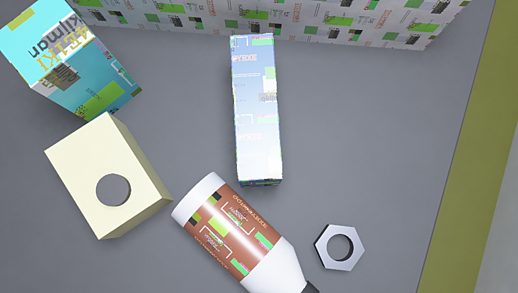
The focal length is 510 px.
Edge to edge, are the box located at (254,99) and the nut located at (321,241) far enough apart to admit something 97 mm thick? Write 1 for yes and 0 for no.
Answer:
0
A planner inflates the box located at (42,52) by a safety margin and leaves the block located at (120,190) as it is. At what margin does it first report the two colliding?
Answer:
13 mm
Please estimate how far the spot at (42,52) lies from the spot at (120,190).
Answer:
124 mm
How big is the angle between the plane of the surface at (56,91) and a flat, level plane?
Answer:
90 deg
